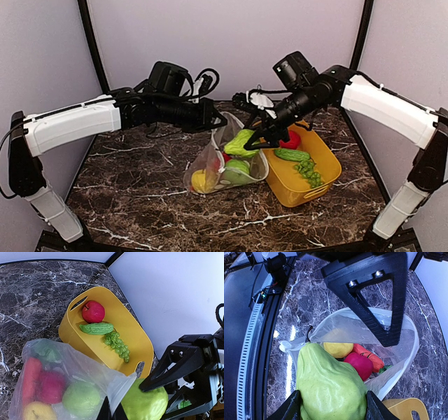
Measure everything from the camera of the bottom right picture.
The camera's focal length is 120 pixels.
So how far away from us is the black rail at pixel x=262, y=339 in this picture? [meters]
Close to 0.372 m.
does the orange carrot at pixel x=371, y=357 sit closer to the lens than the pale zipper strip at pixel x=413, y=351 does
No.
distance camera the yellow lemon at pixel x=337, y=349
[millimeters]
Around 292 mm.
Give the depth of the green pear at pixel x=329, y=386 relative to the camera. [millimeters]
The depth is 81 mm.
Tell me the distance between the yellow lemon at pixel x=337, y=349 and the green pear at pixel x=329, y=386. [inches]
Somewhere around 8.3 in.
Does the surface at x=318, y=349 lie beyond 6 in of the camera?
No.
